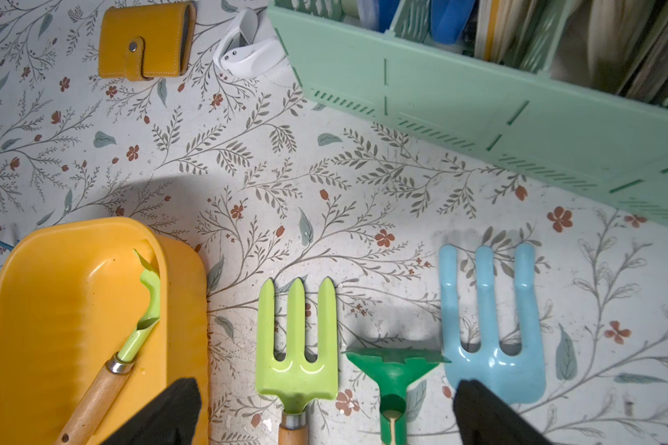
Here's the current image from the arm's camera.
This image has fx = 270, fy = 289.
measured fingertip distance to the hand rake at 513,375 (inches)	6.6
